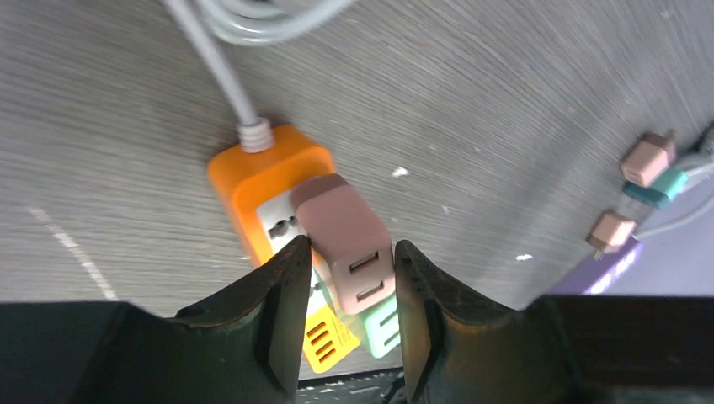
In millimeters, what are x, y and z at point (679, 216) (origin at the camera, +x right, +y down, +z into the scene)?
(481, 18, 535)

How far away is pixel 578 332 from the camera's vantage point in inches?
1.31

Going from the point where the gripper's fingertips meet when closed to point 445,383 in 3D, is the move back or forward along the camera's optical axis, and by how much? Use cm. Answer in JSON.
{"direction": "back", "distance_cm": 8.3}

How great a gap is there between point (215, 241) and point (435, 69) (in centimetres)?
15.5

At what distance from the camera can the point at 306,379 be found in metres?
0.30

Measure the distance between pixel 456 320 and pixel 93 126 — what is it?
0.495 feet

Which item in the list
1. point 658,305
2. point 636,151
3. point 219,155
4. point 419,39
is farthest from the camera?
point 636,151

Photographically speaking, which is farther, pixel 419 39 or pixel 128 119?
pixel 419 39

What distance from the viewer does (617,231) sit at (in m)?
0.43

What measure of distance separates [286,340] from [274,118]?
11.0 centimetres

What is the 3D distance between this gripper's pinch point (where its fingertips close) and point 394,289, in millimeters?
25

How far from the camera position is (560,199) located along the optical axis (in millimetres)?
365

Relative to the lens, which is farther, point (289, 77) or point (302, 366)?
point (302, 366)

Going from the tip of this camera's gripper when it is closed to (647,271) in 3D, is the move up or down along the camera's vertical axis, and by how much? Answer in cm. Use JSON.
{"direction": "down", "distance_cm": 8.6}

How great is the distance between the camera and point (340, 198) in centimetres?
14.6

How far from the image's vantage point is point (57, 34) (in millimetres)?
122

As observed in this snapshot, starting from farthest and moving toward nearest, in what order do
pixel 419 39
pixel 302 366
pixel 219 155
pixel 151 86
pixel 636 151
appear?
1. pixel 636 151
2. pixel 302 366
3. pixel 419 39
4. pixel 219 155
5. pixel 151 86

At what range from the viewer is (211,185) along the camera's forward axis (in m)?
0.17

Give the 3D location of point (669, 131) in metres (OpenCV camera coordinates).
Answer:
(0.338, -0.078, 0.388)

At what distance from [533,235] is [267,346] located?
0.36 metres

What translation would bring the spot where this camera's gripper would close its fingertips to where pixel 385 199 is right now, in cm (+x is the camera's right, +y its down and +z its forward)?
(2.1, -2.1, 9.0)

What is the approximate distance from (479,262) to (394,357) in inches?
4.92

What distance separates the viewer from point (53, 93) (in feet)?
0.42

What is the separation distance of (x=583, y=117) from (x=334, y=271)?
0.29 metres

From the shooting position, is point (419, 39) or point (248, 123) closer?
point (248, 123)

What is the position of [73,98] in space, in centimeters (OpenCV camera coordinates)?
(-10.4, -3.9, 13.2)

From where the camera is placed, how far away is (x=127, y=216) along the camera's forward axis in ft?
0.54
